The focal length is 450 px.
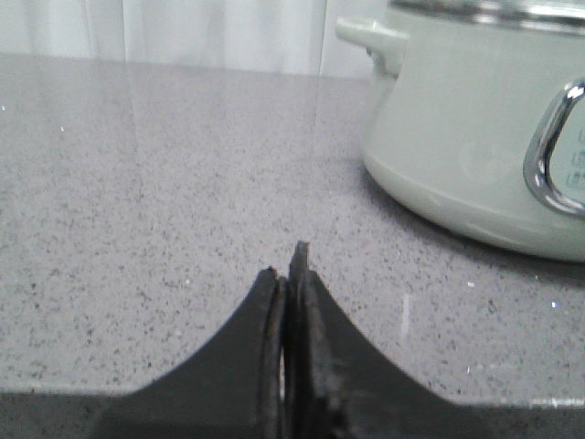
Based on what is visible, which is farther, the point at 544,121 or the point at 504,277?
the point at 504,277

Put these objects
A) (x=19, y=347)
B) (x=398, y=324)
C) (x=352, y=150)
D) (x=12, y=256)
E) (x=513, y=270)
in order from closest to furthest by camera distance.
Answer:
1. (x=19, y=347)
2. (x=398, y=324)
3. (x=12, y=256)
4. (x=513, y=270)
5. (x=352, y=150)

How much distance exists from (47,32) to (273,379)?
0.80m

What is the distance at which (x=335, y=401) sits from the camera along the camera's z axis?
0.06 meters

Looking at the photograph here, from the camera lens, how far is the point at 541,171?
236 millimetres

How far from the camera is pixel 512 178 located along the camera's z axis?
24.7 cm

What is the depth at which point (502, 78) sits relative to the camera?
0.23m

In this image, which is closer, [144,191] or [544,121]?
[544,121]

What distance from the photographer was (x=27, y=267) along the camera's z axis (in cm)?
24.3

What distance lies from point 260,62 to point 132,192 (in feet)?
1.57

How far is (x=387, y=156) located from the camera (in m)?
0.30

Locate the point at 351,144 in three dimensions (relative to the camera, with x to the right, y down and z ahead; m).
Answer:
(0.060, -0.057, 0.460)

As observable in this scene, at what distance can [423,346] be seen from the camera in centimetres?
21.0

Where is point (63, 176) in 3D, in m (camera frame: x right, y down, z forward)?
(-0.176, -0.017, 0.345)

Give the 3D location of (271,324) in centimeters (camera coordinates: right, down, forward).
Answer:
(-0.5, 2.7, 9.8)

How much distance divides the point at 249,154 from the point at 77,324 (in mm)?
237

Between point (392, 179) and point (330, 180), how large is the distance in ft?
0.26

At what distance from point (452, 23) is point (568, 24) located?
0.06m

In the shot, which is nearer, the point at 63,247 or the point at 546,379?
the point at 546,379

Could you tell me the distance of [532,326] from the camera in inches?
8.95

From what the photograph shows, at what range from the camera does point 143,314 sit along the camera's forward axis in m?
0.22

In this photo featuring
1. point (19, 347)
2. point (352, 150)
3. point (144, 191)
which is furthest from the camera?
point (352, 150)

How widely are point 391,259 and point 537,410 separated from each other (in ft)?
0.36
